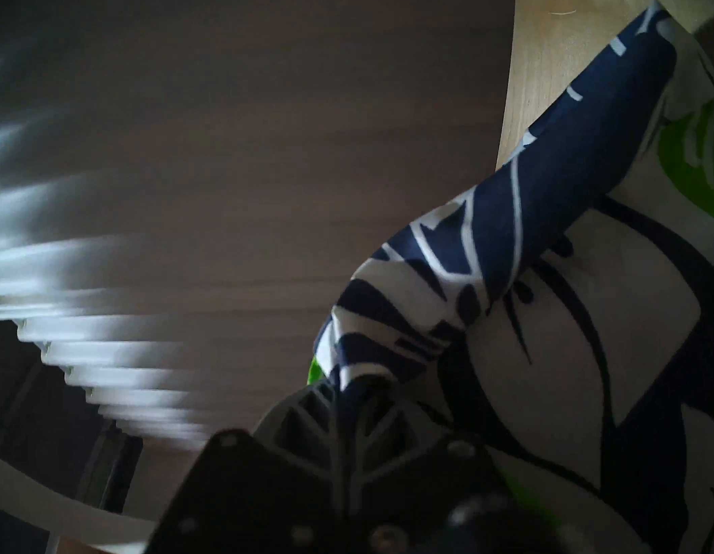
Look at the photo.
Is point (253,305) less than 200 cm from the camera?
Yes
I want to know how far point (455,4) is from point (189,252). Report lengths in centimeters.
About 104.4 cm
Next: point (401,195) or point (425,119), which is closer to the camera?
Point (425,119)
does point (189,252) sit closer to the lens than point (492,115) does
No
Is distance camera to point (455,4) smaller than 40 cm?
No
is point (80,324) further away than 60 cm from cam
Yes
Compute the norm of the vector from point (80,324) to point (425,119). Report lengths in centimeters.
About 167.8 cm
What is the Euclidean distance between point (401,195) and point (253,305) in centimeters?
About 70.4 cm
